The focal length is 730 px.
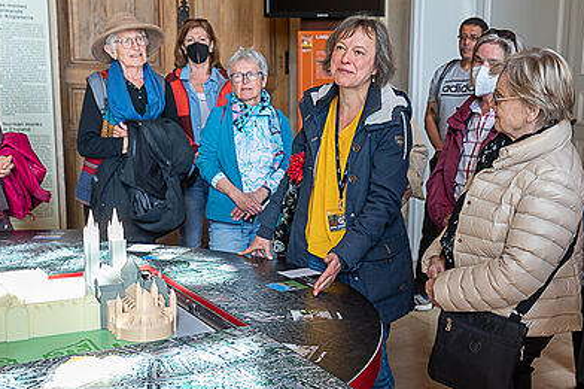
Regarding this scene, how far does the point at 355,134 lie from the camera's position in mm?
2267

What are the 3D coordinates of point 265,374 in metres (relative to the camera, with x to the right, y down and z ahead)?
(-0.04, 0.32, 1.28)

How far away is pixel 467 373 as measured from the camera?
71.4 inches

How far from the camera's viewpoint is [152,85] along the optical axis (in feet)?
10.6

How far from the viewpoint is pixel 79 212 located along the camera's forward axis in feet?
17.7

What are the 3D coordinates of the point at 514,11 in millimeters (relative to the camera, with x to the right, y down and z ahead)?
(1531, -1259, 4944)

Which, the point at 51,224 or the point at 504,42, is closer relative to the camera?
the point at 504,42

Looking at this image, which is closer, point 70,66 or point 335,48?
point 335,48

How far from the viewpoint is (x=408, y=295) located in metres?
2.34

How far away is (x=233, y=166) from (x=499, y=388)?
175 cm

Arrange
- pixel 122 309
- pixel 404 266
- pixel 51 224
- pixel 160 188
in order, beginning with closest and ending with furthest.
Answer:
pixel 122 309, pixel 404 266, pixel 160 188, pixel 51 224

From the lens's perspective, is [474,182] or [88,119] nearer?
[474,182]

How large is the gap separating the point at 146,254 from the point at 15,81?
286 cm

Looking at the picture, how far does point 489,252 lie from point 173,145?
1705mm

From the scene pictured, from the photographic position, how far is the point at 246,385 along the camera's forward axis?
4.07 ft

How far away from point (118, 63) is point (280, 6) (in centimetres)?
240

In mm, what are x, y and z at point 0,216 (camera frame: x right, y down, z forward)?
(-1194, 97, 3187)

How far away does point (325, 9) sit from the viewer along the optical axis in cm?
516

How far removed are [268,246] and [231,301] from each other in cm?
66

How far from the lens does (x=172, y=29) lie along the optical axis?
18.2ft

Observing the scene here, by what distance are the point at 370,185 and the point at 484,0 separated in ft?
11.5

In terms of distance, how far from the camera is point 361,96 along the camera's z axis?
7.65 ft

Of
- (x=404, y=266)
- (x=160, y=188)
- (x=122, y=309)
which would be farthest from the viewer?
(x=160, y=188)
